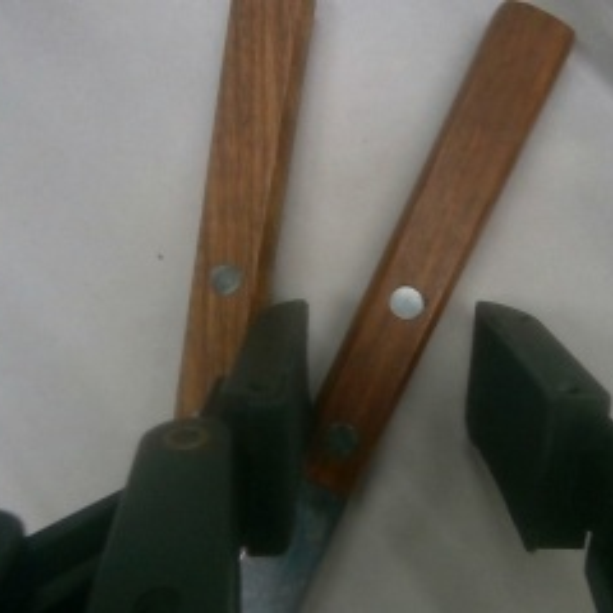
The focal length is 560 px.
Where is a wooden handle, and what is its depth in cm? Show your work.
Location: (524, 44)
Edge pixels: (393, 231), (462, 263)
Span in pixels = √((462 - 393)² + (263 - 231)²) = 76 px
Real span ≈ 1.4 cm
Depth = focal length × real span / span in pixels = 560 × 1.4 / 76 = 10.3 cm
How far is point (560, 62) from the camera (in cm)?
10.3
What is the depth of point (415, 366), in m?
0.103
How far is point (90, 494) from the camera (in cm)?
11.6
